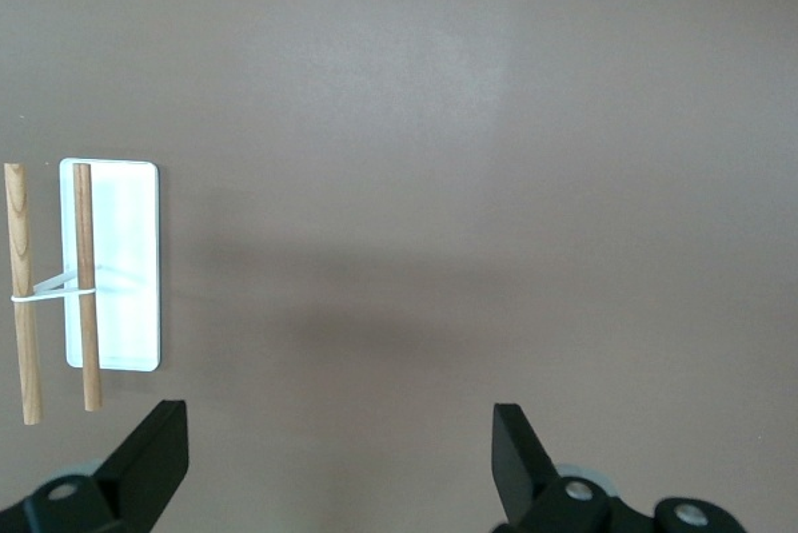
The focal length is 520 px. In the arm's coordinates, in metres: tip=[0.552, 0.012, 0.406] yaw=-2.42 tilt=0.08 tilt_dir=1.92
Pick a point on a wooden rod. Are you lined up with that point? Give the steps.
Wooden rod: pixel (14, 171)
Where the gripper would land: (376, 215)
Error right in the picture ≈ -0.279 m
Error up in the picture ≈ 0.066 m
Picture right, in the arm's axes = (cos(yaw), sin(yaw)) = (cos(-2.42), sin(-2.42)) = (-0.751, -0.661)
Picture up, in the arm's axes = (-sin(yaw), cos(yaw)) = (0.661, -0.751)
Move = error right × picture right + error up × picture up = -0.279 × (-0.751, -0.661) + 0.066 × (0.661, -0.751) = (0.253, 0.135) m
Goal = tip + move = (0.552, 0.012) + (0.253, 0.135) = (0.805, 0.147) m
Length of the move = √(0.253² + 0.135²) = 0.287 m
Lined up (within 0.02 m)? 0.287 ≥ 0.02, so no
